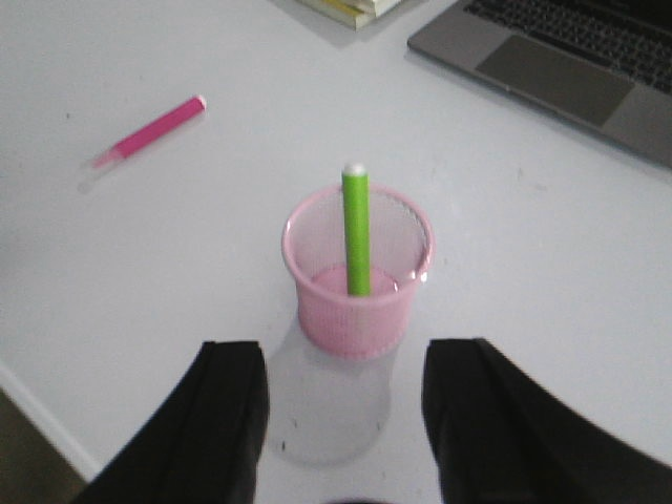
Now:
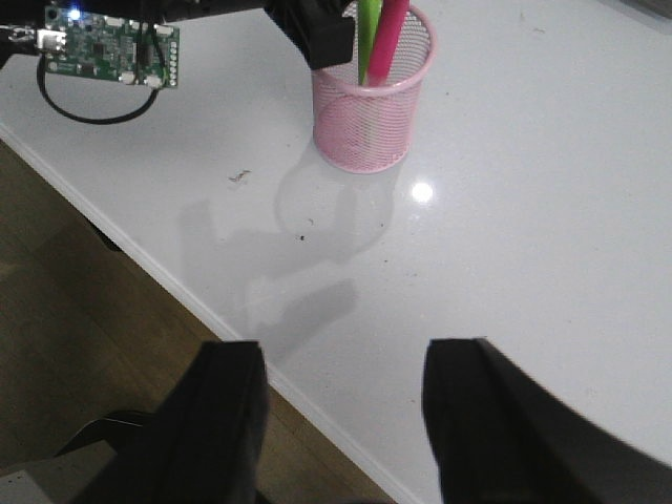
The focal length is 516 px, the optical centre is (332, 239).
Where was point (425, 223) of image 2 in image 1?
hidden
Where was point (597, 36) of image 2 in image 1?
[602, 190]
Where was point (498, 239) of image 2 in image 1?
hidden
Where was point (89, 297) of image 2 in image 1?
hidden
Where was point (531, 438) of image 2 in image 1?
on the gripper
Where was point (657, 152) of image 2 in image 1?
out of view
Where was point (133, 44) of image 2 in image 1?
moved
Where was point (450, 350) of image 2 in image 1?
on the gripper
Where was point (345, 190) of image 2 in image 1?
[335, 379]
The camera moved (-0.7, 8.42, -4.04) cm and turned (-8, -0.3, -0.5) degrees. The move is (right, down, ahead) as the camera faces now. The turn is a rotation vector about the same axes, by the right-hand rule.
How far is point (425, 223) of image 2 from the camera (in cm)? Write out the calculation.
Same point in image 1: hidden, so can't triangulate
Depth ≈ 39.4 cm
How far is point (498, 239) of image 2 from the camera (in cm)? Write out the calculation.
Same point in image 1: hidden, so can't triangulate
Depth ≈ 38.8 cm
